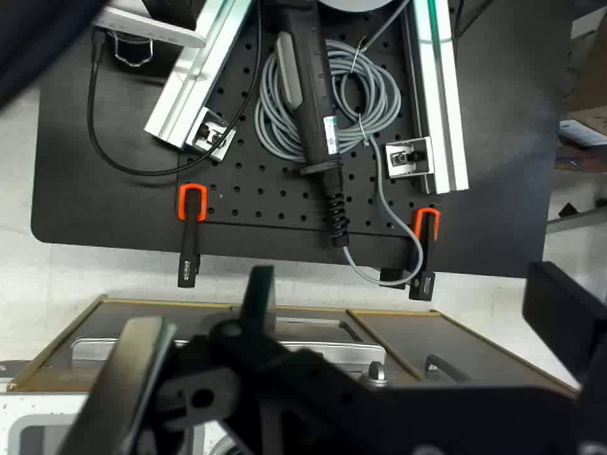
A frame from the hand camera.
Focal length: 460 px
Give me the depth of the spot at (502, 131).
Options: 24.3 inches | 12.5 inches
24.3 inches

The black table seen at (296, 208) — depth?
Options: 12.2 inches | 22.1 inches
22.1 inches

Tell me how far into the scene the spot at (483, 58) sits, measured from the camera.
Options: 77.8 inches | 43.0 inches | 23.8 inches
23.8 inches

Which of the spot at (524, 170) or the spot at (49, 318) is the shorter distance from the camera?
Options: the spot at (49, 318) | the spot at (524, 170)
the spot at (524, 170)

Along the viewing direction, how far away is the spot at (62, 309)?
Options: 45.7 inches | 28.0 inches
45.7 inches

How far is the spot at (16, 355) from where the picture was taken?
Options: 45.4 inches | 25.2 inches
45.4 inches

